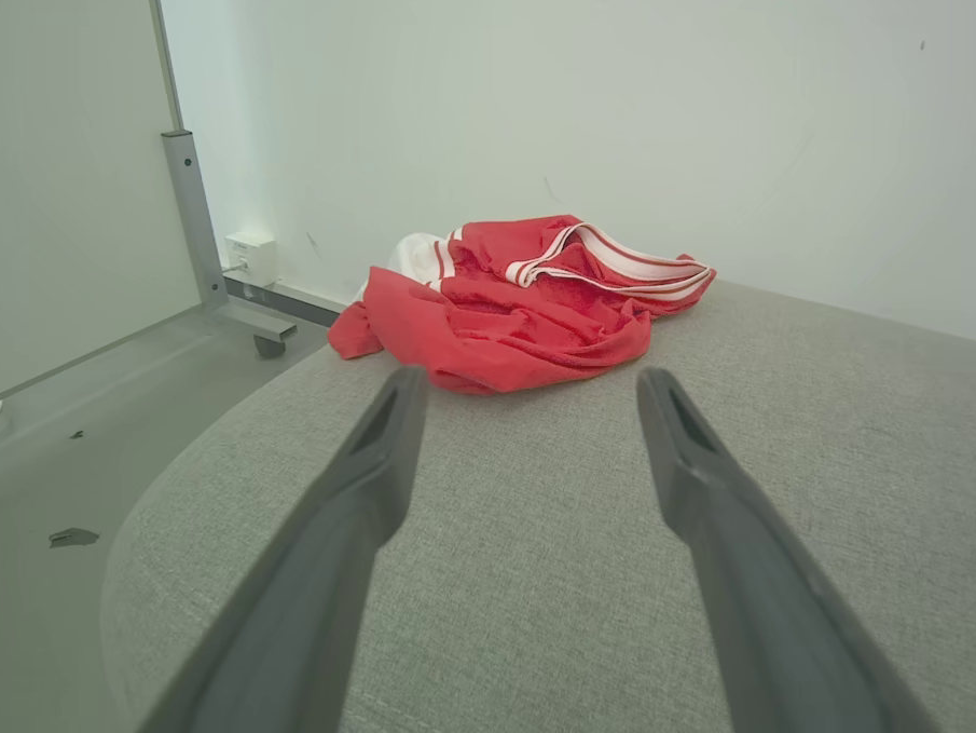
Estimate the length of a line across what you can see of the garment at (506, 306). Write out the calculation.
Actual size ~ 28.2 cm
Edge pixels: (339, 320), (705, 290)
Size in pixels = sqrt((705 - 339)**2 + (320 - 290)**2) = 367 px
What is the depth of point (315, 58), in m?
0.819
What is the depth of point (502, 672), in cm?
20.6
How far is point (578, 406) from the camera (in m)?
0.321
